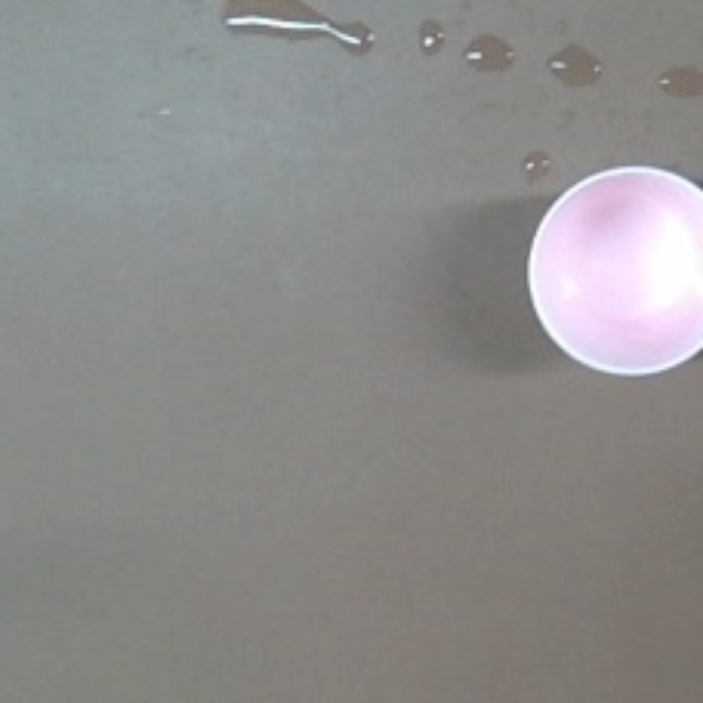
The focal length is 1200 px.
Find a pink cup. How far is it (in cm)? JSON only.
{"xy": [633, 260], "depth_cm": 49.4}
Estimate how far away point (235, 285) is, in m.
0.535
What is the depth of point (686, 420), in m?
0.538
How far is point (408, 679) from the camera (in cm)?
57.6
